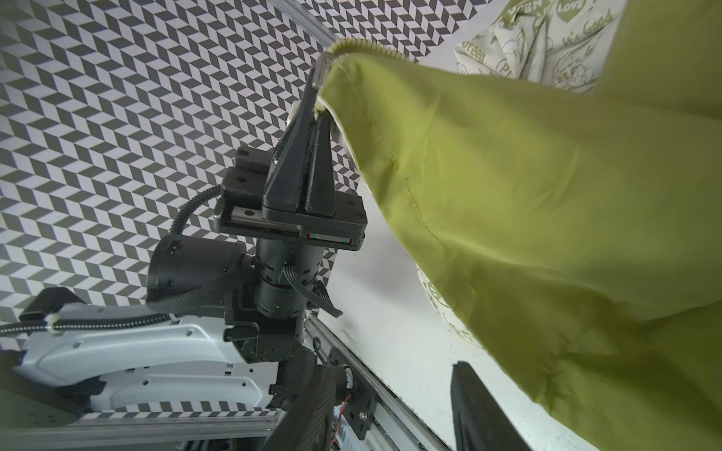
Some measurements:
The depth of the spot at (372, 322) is 52.8 cm.
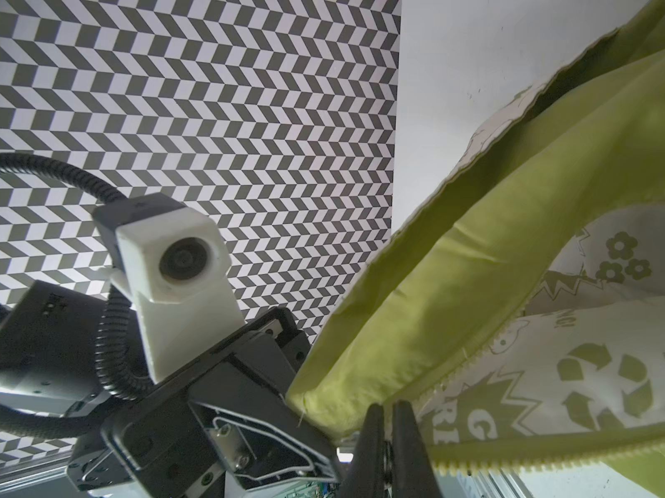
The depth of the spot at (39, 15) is 43.7 cm.
